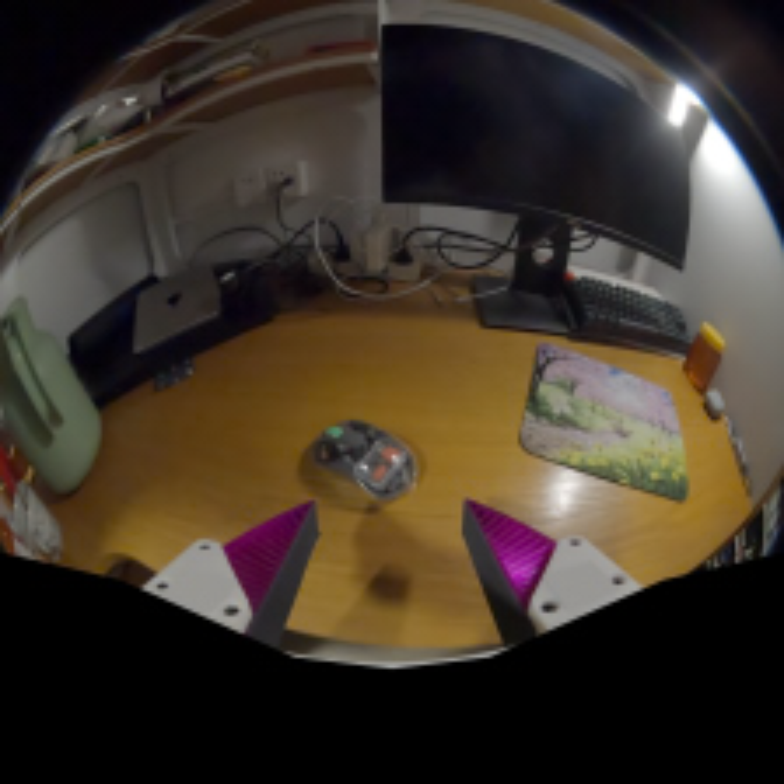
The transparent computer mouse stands 2.8 cm high.
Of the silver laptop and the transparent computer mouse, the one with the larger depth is the silver laptop.
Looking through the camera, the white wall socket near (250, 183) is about 50.6 cm away.
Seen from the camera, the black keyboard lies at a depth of 41.1 cm.
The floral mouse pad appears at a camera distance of 31.1 cm.
